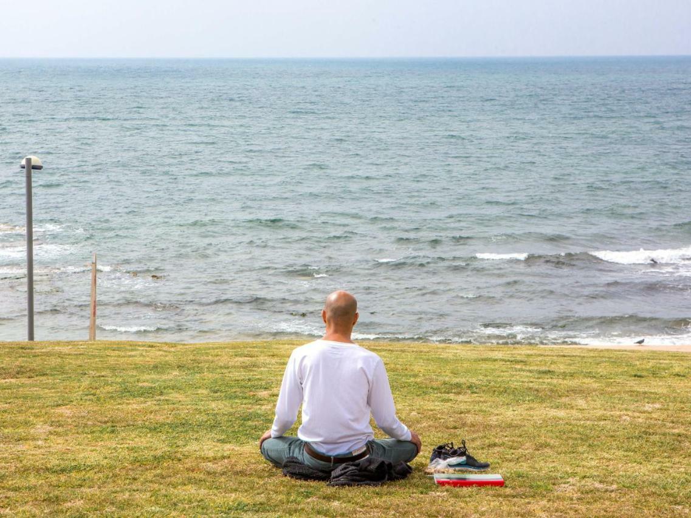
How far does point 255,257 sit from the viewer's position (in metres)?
32.8

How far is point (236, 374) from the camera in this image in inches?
407

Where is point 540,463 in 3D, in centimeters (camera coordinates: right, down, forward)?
(162, 170, 644)

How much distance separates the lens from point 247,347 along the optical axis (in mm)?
13573

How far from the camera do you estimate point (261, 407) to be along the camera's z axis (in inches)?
335

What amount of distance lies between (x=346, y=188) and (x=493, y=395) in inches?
1633

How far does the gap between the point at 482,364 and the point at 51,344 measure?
276 inches

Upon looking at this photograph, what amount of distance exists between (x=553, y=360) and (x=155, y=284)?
18964 mm

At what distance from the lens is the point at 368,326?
23.8 meters

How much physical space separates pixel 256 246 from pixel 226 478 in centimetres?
2899

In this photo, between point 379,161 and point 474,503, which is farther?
point 379,161

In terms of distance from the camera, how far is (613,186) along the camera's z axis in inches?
1920

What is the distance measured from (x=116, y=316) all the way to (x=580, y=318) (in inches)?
572

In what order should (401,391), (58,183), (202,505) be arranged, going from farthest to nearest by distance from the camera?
(58,183) → (401,391) → (202,505)

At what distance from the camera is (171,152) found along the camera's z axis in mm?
66589

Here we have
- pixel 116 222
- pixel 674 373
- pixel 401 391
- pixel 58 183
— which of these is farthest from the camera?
pixel 58 183

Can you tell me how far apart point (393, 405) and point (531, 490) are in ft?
3.96

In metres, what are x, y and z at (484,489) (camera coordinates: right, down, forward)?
(1.02, 1.70, 5.72)

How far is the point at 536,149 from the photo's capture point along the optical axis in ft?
220

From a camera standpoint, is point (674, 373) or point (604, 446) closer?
point (604, 446)

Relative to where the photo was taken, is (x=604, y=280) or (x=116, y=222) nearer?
(x=604, y=280)

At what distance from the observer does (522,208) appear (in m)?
42.6

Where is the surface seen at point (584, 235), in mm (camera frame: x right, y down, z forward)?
(10993, -1091, 35592)
